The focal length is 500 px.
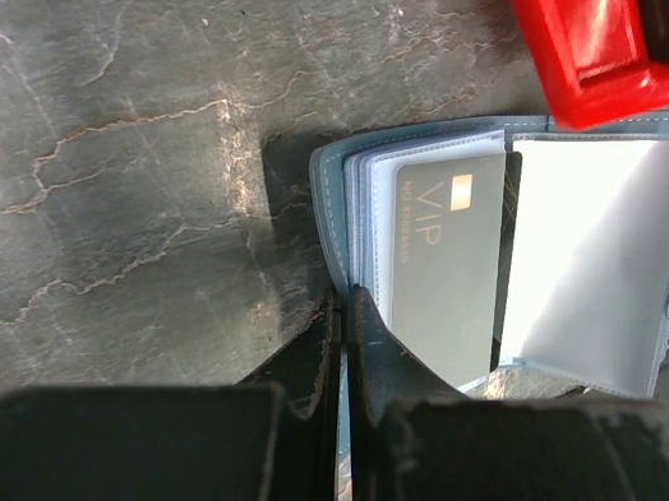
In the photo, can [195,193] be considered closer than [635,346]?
Yes

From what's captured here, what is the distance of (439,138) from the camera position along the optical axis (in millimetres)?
146

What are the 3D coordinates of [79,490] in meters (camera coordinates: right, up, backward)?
(-0.015, -0.014, -0.031)

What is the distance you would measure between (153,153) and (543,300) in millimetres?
146

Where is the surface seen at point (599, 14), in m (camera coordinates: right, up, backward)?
(0.073, 0.065, -0.132)

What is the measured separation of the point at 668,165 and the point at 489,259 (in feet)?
0.217

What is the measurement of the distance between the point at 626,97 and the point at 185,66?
12.0 cm

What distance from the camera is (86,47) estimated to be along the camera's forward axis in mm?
113

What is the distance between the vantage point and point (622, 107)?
0.137 meters

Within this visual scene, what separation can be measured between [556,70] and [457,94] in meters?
0.037

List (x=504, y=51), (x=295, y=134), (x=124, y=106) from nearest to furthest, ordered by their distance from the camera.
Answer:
1. (x=124, y=106)
2. (x=295, y=134)
3. (x=504, y=51)

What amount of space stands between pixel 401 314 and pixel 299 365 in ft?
0.229

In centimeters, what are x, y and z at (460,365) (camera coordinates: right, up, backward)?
(4.4, -4.0, -17.5)

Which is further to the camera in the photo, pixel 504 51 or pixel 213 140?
pixel 504 51

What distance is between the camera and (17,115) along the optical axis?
11.1 cm

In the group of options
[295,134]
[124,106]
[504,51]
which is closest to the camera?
[124,106]

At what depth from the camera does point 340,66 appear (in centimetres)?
14.3

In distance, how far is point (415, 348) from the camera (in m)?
0.162

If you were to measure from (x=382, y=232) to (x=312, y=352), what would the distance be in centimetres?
5.4

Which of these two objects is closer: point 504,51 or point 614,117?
point 614,117

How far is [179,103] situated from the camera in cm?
12.6

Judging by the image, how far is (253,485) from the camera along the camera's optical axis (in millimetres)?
32

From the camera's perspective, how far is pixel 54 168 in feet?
0.386
